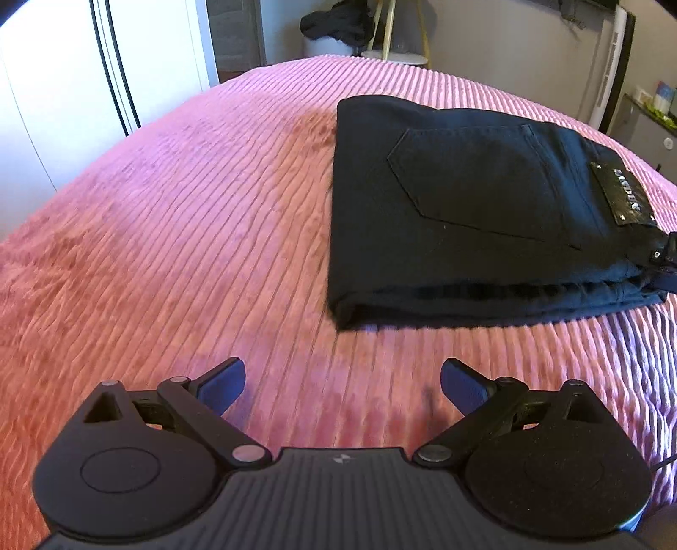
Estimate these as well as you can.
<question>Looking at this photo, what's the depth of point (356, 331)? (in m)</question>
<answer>The depth is 0.200 metres.</answer>
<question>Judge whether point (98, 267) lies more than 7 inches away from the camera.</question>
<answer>yes</answer>
